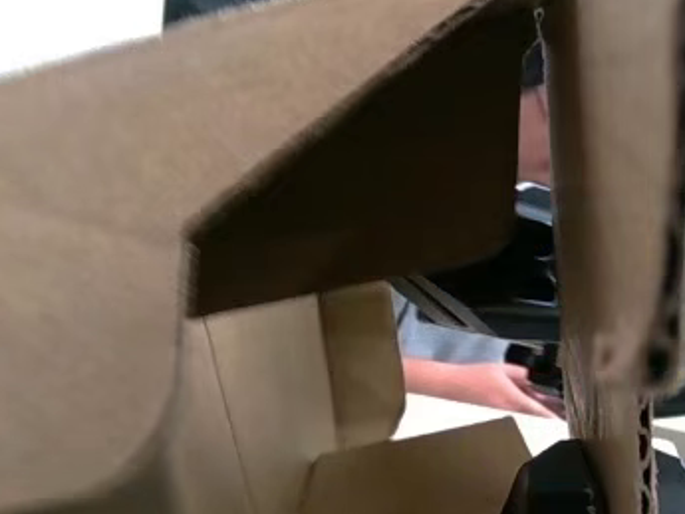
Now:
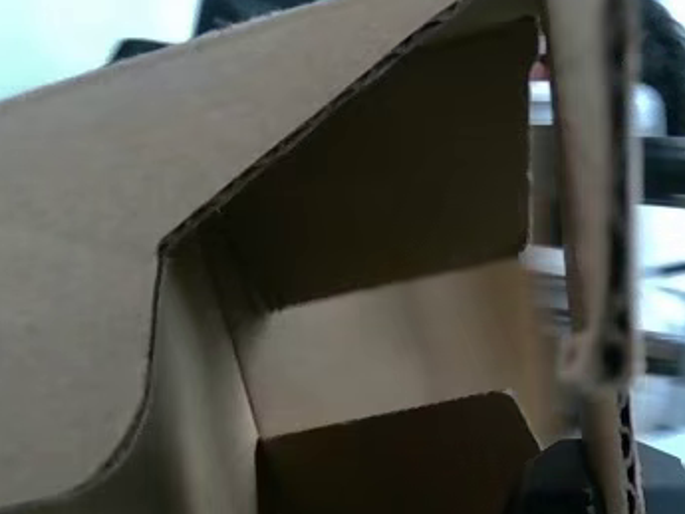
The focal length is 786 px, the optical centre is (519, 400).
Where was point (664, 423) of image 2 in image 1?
hidden
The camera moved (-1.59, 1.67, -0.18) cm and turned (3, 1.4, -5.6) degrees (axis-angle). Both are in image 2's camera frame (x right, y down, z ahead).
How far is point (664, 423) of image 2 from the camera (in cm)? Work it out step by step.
In image 1: hidden, so can't triangulate
Estimated depth ≈ 27.8 cm
